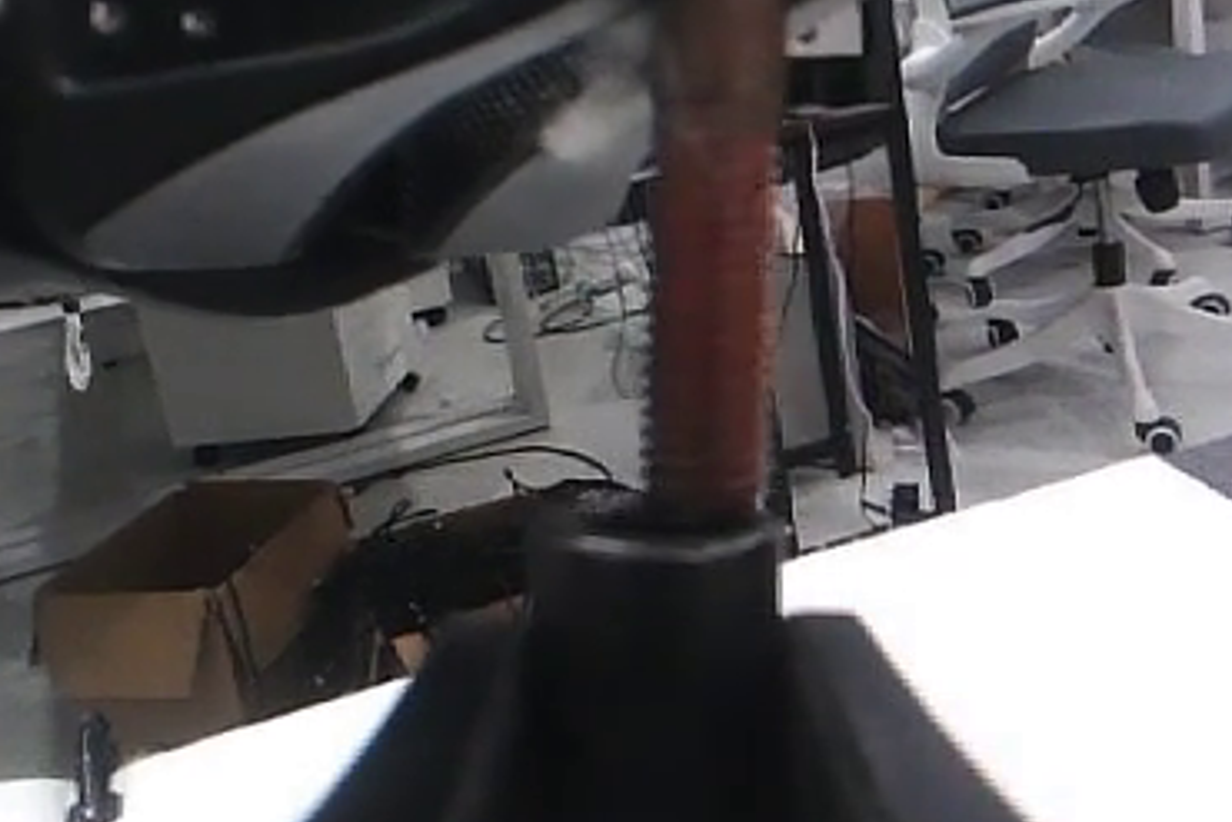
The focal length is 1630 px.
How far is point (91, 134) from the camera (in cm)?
14.2
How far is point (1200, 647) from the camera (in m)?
0.644
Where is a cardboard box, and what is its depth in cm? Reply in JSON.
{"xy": [164, 623], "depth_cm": 195.7}
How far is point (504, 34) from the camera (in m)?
0.117
